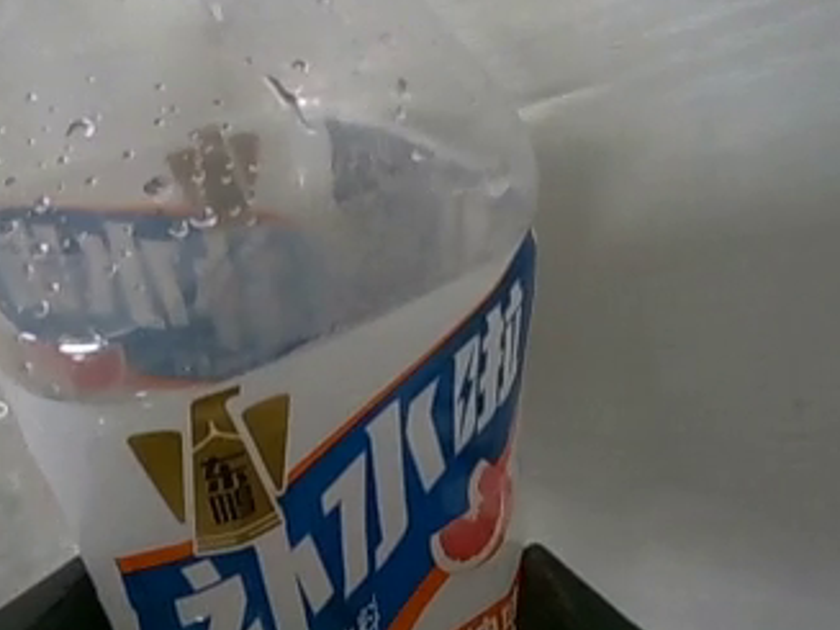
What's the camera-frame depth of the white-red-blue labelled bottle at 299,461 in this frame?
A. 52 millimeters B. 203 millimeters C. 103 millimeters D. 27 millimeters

C.

